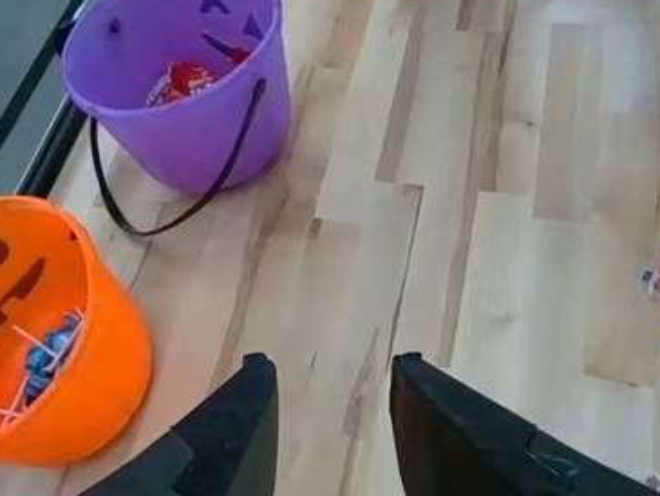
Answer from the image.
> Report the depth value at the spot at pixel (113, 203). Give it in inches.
Its depth is about 21.2 inches.
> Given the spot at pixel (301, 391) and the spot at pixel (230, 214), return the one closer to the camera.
It's the spot at pixel (301, 391).
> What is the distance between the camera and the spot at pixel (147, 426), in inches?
It's roughly 17.1 inches from the lens.
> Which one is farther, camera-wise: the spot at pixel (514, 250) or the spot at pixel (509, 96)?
I think the spot at pixel (509, 96).
